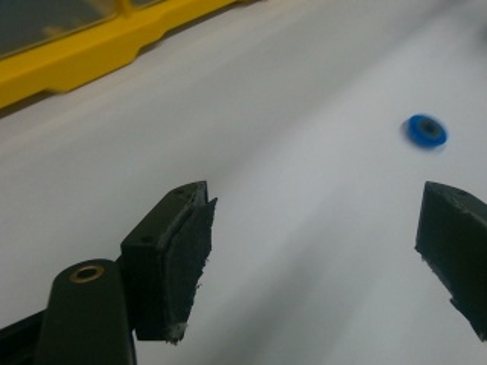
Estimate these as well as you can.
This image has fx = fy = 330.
1. Across, is the blue disc bigger than 4 cm? Return a boolean.
false
2. How much is the distance from the blue disc @ (426, 131) to the yellow organizer @ (58, 55)? No need to be exact.
24 cm
